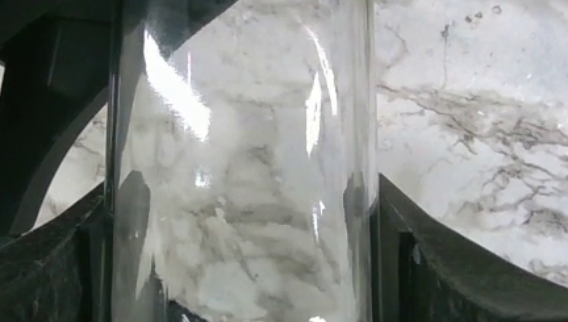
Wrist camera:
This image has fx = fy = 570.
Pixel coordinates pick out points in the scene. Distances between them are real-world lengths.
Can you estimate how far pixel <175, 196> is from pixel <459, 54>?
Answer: 0.308 meters
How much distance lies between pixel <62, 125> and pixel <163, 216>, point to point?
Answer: 0.063 meters
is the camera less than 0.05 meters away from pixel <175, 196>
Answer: no
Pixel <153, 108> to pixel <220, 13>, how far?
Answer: 0.023 meters
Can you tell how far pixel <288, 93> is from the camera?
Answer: 0.114 meters
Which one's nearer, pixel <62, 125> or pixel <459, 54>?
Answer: pixel <62, 125>
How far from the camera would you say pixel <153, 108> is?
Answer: 0.113 meters
